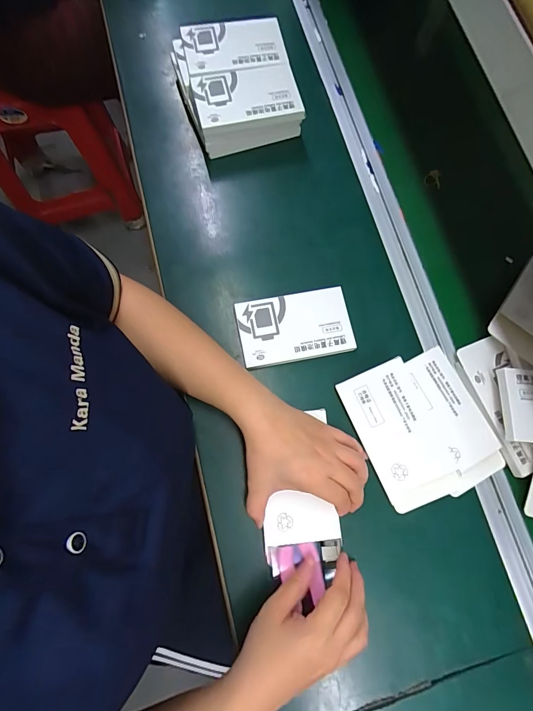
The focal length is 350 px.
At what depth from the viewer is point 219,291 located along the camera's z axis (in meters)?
0.437

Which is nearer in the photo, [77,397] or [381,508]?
[77,397]

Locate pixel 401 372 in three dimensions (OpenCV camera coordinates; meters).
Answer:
(0.156, 0.019, 0.399)

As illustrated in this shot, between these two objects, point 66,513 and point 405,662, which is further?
point 405,662

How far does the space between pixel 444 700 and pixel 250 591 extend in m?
0.219

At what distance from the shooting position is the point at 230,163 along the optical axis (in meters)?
0.489

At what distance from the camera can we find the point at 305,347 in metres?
0.413

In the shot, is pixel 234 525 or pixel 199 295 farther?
pixel 199 295

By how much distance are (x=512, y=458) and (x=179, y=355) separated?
0.389 m

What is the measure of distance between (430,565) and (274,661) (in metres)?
0.189

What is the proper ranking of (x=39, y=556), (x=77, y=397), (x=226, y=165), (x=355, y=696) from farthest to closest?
1. (x=226, y=165)
2. (x=355, y=696)
3. (x=77, y=397)
4. (x=39, y=556)

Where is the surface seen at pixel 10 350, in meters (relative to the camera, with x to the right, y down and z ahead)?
(-0.144, -0.003, 0.195)

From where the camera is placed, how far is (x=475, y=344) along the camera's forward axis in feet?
1.390

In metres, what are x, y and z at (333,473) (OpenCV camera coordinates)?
(0.066, 0.117, 0.342)

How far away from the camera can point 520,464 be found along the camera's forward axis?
1.287ft

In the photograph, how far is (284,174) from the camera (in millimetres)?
494

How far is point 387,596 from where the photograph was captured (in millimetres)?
367

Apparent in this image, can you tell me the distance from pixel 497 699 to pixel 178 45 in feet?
2.852

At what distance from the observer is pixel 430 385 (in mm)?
407

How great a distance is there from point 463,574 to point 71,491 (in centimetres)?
39.5

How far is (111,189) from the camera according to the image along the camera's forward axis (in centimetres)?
106.3

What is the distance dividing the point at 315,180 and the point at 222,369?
1.039 ft

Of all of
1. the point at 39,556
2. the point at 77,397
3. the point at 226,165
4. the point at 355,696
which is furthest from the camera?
the point at 226,165
